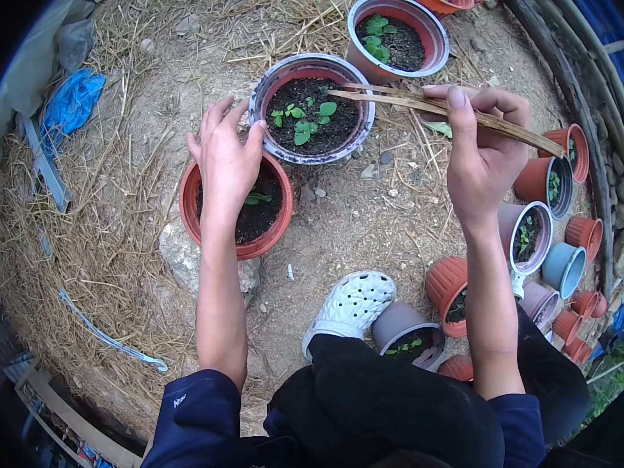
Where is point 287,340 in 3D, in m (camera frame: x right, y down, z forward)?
(-0.069, 0.276, 0.582)

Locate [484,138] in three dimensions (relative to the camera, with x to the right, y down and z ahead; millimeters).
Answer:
(146, -84, 156)

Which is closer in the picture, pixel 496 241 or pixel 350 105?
pixel 496 241

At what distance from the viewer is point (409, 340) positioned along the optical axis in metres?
0.48

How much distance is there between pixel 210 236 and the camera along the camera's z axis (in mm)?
253

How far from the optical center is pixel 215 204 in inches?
9.72

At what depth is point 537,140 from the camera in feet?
0.33

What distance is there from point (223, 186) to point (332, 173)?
0.28m

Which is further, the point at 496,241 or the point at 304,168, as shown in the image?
the point at 304,168

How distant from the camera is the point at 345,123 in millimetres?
348

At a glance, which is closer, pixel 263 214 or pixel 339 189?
pixel 263 214

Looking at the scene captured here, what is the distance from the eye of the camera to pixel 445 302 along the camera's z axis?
0.43 m

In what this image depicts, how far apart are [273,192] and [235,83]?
0.27 meters

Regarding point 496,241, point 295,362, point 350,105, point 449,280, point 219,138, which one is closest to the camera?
point 496,241

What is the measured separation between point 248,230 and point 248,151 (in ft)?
0.52

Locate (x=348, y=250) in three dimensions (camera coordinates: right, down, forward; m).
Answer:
(0.079, 0.037, 0.522)

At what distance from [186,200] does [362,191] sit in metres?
0.34

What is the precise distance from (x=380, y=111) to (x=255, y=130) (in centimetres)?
28.0

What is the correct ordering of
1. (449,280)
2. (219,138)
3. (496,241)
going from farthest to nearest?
(449,280) > (219,138) > (496,241)

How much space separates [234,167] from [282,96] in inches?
6.85

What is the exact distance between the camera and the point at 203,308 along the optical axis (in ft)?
0.93

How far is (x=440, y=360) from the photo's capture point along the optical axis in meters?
0.66

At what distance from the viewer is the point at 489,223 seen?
18.6 cm
